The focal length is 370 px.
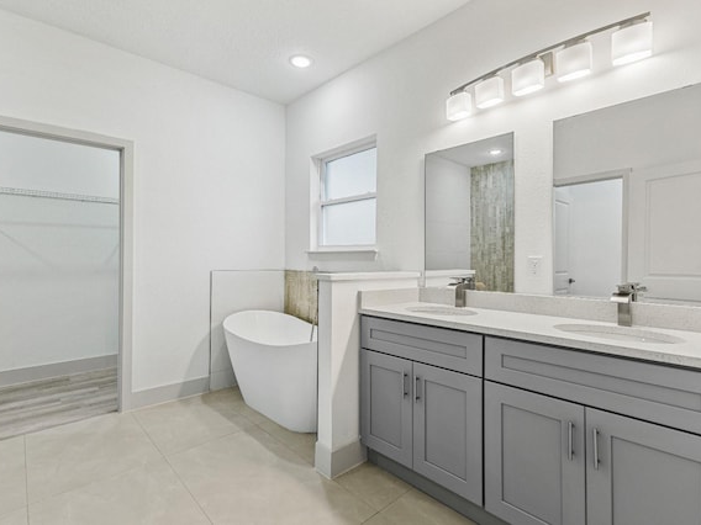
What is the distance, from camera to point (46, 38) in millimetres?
2543

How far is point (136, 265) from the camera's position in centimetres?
291

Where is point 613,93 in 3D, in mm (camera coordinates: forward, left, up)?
(1693, -1214, 781)

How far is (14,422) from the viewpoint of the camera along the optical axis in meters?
2.62

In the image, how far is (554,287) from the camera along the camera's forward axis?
1.90m

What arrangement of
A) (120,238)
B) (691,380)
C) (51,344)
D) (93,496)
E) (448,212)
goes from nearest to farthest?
1. (691,380)
2. (93,496)
3. (448,212)
4. (120,238)
5. (51,344)

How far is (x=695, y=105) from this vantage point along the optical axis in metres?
1.49

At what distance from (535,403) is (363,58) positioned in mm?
2688

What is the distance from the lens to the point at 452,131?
7.69ft

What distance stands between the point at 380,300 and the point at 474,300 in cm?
56

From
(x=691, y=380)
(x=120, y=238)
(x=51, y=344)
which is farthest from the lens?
(x=51, y=344)

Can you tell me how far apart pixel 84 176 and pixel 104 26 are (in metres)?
1.71

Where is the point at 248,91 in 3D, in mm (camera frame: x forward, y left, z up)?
(3507, 947, 1596)

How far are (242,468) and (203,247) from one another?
190 cm

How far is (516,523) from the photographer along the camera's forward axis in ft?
4.65

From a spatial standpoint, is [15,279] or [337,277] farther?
[15,279]

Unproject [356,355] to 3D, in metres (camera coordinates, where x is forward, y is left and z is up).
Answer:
(2.09, -0.03, -0.52)

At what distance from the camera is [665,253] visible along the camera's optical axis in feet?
5.14

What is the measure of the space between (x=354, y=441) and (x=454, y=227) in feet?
4.59

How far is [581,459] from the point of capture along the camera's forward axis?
124cm

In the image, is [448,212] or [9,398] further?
[9,398]

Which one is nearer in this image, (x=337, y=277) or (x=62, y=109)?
(x=337, y=277)

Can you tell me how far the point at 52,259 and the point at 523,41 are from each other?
422 cm
